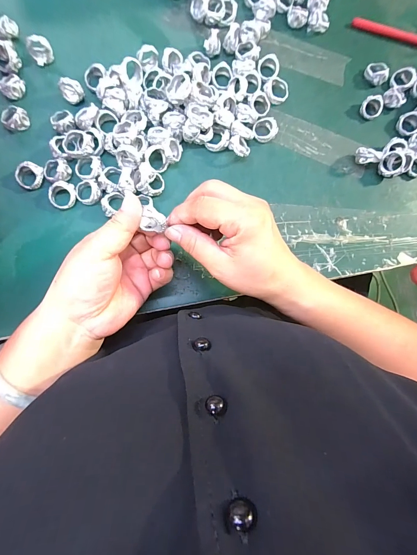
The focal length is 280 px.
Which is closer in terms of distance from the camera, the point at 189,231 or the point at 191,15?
the point at 189,231

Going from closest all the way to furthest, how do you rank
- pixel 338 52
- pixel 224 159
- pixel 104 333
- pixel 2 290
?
pixel 104 333
pixel 2 290
pixel 224 159
pixel 338 52

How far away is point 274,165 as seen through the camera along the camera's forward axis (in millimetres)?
327

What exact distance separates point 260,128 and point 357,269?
200 mm

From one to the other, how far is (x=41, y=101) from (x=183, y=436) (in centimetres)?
38.0

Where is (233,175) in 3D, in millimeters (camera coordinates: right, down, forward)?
(29, -118, 321)

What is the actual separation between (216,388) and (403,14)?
1.767ft

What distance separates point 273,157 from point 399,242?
0.179 meters

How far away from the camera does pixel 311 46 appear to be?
1.153ft

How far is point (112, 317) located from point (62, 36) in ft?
1.153

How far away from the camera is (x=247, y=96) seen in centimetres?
32.4

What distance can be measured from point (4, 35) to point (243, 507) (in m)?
0.475

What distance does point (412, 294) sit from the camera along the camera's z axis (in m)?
1.108

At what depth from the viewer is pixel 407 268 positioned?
111.1 centimetres

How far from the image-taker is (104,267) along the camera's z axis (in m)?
0.200

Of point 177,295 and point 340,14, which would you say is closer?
point 177,295

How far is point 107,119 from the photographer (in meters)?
0.313

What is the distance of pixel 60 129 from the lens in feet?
0.986

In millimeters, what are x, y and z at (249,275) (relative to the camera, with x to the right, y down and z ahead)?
(31, -1, 209)

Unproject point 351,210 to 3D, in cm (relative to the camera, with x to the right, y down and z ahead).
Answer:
(16.8, -7.9, 32.7)

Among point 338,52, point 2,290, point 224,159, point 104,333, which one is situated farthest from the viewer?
point 338,52

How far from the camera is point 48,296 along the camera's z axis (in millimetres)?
204

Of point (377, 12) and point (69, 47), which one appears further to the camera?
point (377, 12)
